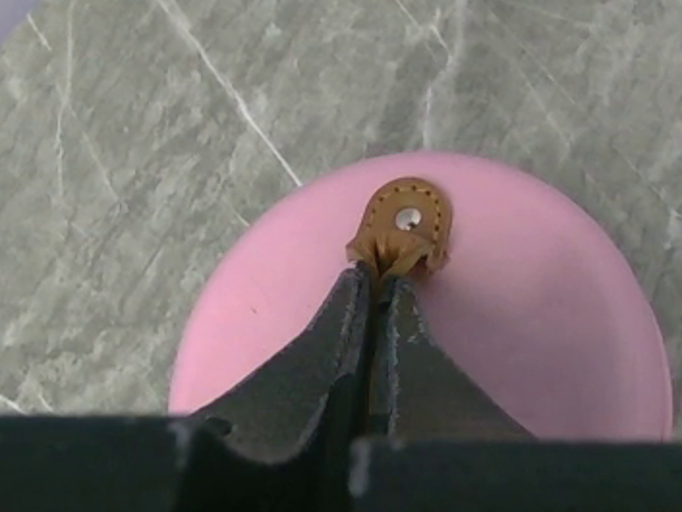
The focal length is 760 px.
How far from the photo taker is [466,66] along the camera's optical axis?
0.353m

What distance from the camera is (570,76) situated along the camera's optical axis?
1.109 ft

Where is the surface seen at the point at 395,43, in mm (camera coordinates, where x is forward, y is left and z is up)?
(366, -27, 105)

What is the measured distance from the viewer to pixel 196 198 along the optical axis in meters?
0.375

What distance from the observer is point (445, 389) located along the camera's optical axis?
0.090 metres

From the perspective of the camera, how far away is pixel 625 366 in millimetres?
151

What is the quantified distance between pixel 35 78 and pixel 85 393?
0.570ft

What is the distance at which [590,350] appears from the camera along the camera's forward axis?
15.2cm

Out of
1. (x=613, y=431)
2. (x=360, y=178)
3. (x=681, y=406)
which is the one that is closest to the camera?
(x=613, y=431)

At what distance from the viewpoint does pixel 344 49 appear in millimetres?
372

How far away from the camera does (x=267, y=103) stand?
0.377 metres

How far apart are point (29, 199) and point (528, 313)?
0.317 metres

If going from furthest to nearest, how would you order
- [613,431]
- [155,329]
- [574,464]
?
[155,329]
[613,431]
[574,464]

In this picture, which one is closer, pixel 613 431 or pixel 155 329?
pixel 613 431

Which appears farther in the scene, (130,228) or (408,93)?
(130,228)

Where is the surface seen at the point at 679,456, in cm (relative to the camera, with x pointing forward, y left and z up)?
(3.2, -1.5, -0.9)

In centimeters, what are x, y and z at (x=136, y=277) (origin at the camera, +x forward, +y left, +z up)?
(37.4, 9.7, -1.0)

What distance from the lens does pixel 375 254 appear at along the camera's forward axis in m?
0.159

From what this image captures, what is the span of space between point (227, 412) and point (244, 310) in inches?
3.36

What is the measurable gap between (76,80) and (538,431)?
340mm

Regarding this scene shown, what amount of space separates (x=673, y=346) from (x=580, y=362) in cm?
17.3

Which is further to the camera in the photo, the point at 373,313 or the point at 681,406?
the point at 681,406

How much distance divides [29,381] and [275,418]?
1.081ft
